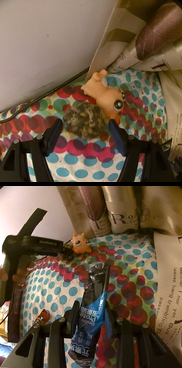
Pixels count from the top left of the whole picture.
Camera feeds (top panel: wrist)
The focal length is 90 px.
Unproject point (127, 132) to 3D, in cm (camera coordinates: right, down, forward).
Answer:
(7.3, 7.9, 14.5)

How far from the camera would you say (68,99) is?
14.9cm

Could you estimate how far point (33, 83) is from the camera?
0.11 m

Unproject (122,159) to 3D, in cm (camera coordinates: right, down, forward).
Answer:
(6.8, 13.6, 12.2)

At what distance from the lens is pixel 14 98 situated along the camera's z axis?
0.11 meters

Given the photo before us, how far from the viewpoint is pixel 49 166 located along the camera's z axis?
9.4 cm

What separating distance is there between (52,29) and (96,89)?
95 millimetres

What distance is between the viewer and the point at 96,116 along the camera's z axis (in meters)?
0.10

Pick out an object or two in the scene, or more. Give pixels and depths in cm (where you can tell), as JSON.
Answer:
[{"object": "orange hedgehog toy", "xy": [105, 96], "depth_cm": 12.0}, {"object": "black cable", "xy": [44, 96]}]

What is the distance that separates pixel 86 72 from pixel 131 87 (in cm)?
11.5

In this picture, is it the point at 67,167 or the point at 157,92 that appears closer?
the point at 67,167

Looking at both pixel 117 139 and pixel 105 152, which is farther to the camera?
pixel 105 152

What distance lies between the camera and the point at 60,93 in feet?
0.49

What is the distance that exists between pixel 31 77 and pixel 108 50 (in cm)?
11.8

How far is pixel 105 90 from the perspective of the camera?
0.408ft

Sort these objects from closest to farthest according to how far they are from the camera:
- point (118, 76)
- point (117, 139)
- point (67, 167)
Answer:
point (117, 139), point (67, 167), point (118, 76)

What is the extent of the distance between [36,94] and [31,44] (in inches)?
3.79

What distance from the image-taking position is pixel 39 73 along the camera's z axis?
0.340 ft
